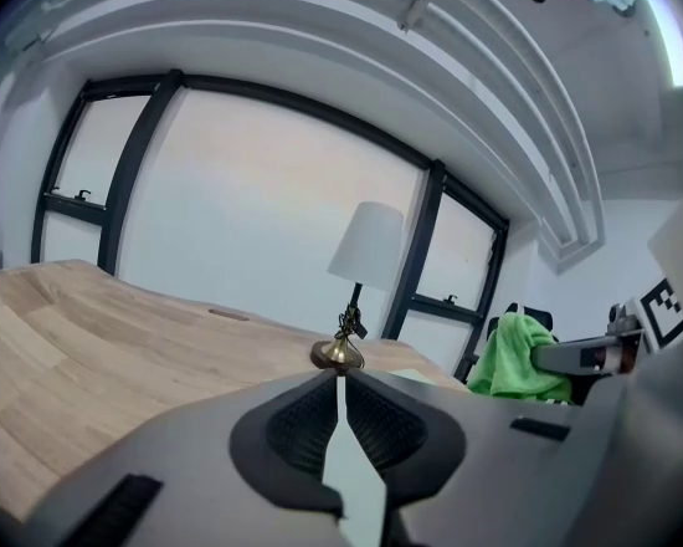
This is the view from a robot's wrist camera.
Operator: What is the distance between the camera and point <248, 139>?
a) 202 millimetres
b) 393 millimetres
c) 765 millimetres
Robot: c)
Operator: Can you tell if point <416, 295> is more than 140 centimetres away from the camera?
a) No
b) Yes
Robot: a)
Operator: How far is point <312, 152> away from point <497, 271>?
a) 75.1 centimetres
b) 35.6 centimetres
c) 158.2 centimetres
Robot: c)
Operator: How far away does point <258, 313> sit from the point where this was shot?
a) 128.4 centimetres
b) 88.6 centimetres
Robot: b)
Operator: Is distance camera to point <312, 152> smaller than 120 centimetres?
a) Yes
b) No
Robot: a)
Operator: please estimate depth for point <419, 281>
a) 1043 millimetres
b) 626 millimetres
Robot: a)
